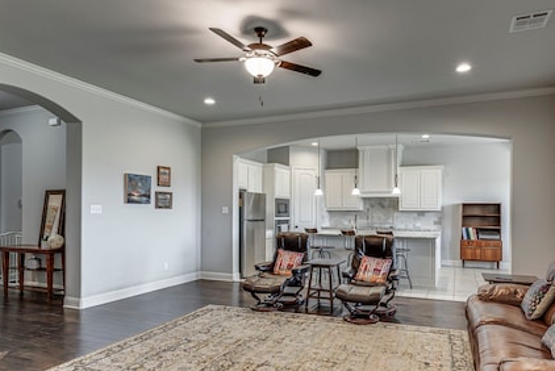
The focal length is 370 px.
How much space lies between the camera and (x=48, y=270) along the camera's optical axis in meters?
5.53

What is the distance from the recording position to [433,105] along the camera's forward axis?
17.4ft

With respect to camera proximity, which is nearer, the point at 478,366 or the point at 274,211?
the point at 478,366

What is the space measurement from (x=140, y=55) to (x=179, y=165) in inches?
108

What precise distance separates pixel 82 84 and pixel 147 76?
1003 mm

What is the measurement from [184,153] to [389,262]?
13.6 ft

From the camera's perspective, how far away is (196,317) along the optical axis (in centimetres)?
442

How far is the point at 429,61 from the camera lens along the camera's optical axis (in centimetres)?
398

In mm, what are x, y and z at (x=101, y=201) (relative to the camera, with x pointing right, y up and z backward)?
(-2403, -254, -5397)

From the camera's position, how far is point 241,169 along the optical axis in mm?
7523

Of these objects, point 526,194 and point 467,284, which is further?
point 467,284

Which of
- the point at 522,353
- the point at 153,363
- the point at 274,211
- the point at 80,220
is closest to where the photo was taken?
the point at 522,353

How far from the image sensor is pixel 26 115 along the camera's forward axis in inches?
265

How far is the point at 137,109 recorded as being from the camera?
6.05m

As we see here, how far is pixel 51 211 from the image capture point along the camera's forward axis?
636 cm

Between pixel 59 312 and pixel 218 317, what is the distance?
2086mm

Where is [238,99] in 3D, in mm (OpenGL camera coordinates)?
(-544, 1268, -5704)

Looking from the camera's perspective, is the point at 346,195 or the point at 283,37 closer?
the point at 283,37

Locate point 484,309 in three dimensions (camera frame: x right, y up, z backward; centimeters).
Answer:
(179, -107, -291)

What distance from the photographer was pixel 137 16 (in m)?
3.38

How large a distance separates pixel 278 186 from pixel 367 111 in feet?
10.8

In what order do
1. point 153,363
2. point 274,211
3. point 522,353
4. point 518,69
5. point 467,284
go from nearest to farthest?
point 522,353
point 153,363
point 518,69
point 467,284
point 274,211

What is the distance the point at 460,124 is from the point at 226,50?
3.39m
